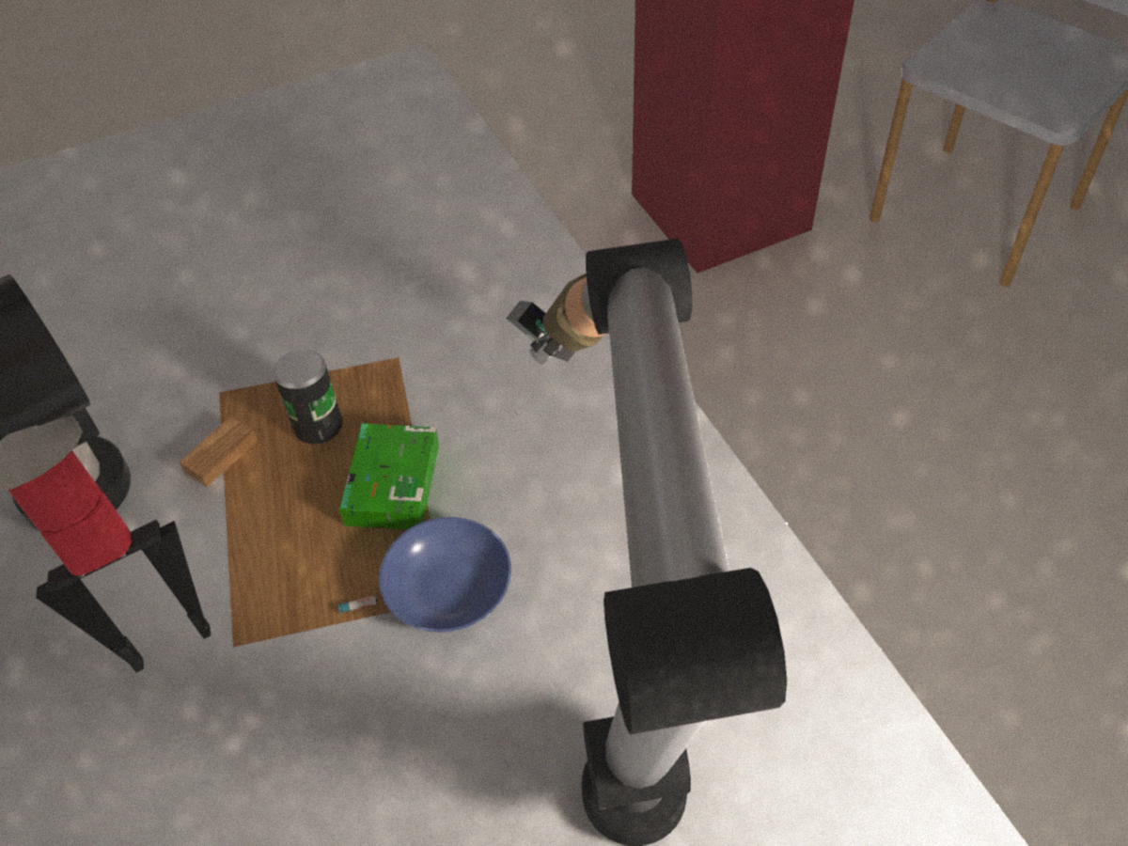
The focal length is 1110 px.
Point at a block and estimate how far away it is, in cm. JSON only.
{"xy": [218, 451], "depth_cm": 144.3}
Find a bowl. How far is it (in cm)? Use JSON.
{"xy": [445, 574], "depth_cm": 133.7}
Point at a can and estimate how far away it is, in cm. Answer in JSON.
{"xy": [308, 396], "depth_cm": 139.5}
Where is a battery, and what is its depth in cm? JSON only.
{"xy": [357, 603], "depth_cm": 130.9}
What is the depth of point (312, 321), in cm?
161.6
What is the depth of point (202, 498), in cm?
142.5
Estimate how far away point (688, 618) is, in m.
0.628
